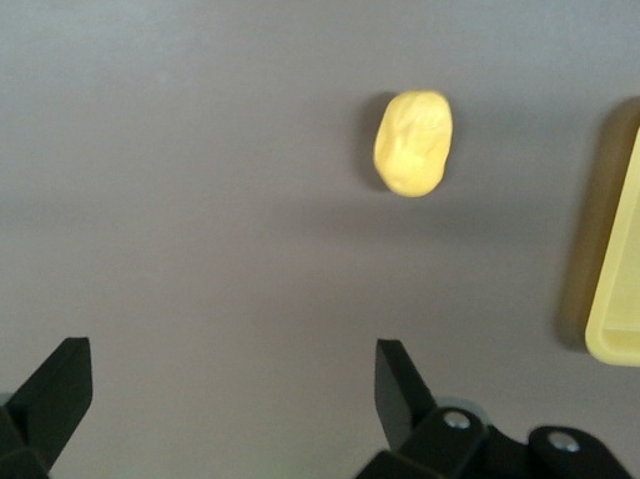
To grab the oblong potato @ (414, 142), do I steer left or right?

right

Forward gap along the gripper's pointing direction between gripper tips and the oblong potato @ (414, 142)?

221 mm

